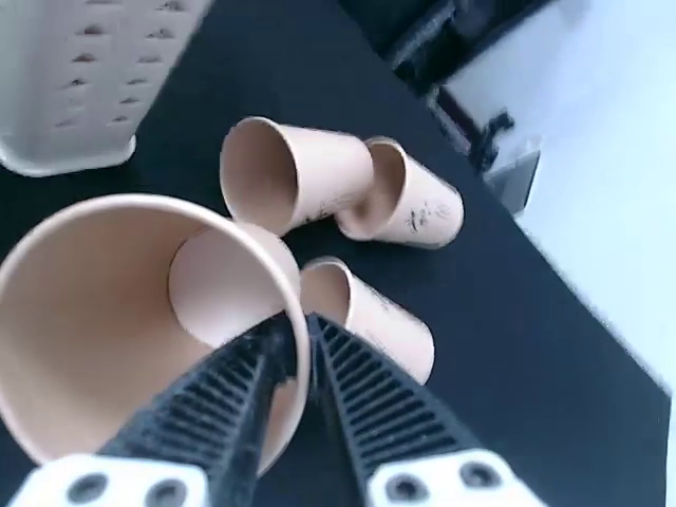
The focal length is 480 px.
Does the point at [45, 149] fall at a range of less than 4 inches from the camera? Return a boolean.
false

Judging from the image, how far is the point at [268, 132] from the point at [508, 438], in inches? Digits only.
11.6

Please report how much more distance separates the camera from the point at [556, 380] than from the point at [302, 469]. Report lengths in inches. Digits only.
6.1

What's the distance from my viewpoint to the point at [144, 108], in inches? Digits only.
9.7

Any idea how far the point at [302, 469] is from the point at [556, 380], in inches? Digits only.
10.5

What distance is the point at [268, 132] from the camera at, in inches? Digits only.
11.5

